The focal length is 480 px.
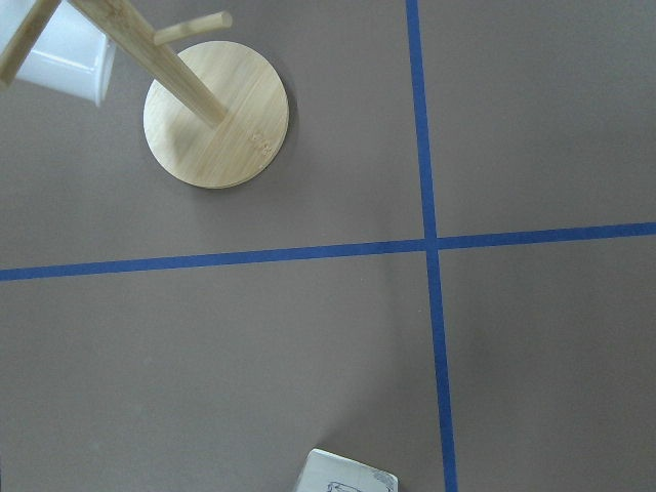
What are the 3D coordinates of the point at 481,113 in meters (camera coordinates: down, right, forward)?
(-0.112, 0.126, 0.394)

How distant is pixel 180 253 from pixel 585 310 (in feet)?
1.109

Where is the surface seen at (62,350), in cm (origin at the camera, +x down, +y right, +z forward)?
(9.0, -23.7, 42.3)

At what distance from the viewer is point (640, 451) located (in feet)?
1.208

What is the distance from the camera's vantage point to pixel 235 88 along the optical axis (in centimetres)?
40.5

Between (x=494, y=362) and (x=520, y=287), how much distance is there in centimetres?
6.4

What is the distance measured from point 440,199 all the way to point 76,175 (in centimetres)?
32.3

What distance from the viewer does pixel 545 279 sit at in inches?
15.06

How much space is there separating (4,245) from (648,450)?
57.1cm

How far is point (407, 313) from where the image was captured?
393 mm

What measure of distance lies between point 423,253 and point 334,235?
0.076 meters

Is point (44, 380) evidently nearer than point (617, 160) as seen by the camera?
No

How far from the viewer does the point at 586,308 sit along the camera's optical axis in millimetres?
378

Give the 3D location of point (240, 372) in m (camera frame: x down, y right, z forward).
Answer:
(0.105, -0.075, 0.405)

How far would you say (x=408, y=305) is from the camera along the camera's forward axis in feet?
1.289

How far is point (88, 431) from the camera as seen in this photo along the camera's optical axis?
417 millimetres

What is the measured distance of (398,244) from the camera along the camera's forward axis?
0.396 meters

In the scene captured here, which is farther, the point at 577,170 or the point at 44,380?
the point at 44,380

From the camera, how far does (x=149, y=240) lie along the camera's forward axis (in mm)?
420

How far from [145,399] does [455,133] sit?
0.348 metres

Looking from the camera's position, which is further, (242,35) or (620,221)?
(242,35)
